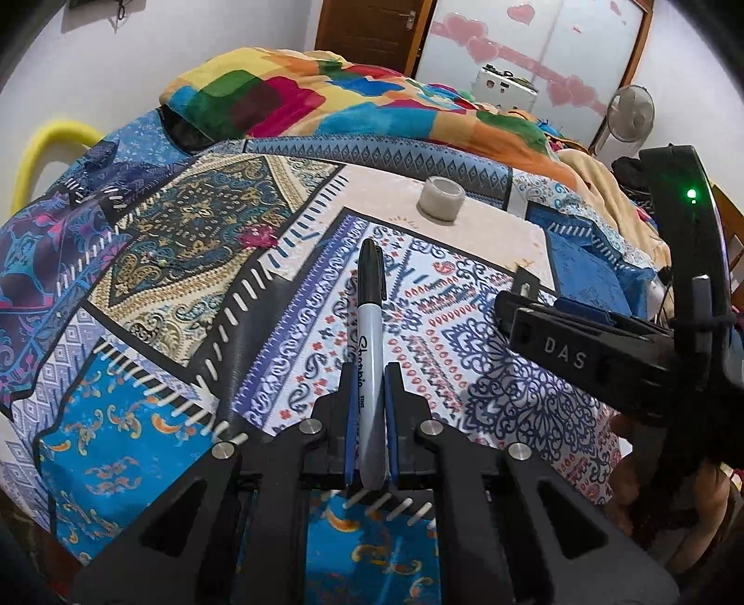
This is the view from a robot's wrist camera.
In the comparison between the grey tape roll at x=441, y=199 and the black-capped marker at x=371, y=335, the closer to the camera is the black-capped marker.
